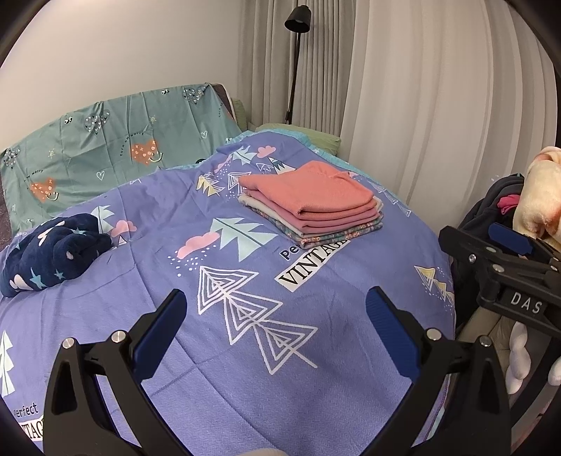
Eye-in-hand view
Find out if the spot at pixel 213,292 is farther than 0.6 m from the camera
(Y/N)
N
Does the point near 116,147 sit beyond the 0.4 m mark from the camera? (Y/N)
Y
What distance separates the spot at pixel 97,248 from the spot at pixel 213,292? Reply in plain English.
The direct distance between the spot at pixel 97,248 and the spot at pixel 213,292 works out to 0.34 m.
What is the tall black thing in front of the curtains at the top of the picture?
A floor lamp.
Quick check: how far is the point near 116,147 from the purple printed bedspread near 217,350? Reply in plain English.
The direct distance between the point near 116,147 and the purple printed bedspread near 217,350 works out to 1.04 m.
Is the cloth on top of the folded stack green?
No, it's coral.
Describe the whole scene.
A bed with a purple bedspread printed with arrows, clouds and words fills most of the view, with a stack of folded cloths and a bundled navy star-print item on it. Pale curtains and a black lamp stand behind the bed, and a teal printed cloth is at the upper left. Black gripper parts show along the bottom, and part of another black robotic device is at the right edge near some dark fabric and a plush-looking item.
